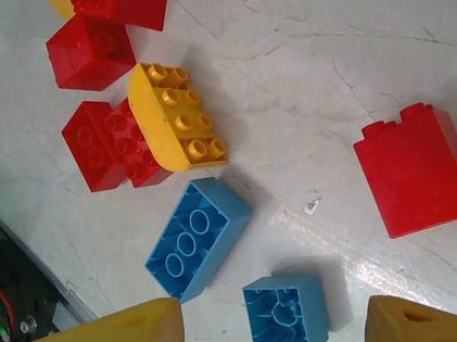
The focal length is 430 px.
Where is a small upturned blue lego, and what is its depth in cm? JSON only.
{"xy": [286, 315], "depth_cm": 20.7}
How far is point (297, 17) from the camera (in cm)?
20.6
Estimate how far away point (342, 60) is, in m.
0.195
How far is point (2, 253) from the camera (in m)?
0.359
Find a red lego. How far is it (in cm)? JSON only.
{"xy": [418, 171], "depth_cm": 15.0}
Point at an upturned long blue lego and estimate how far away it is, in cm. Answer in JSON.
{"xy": [199, 237], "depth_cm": 22.4}
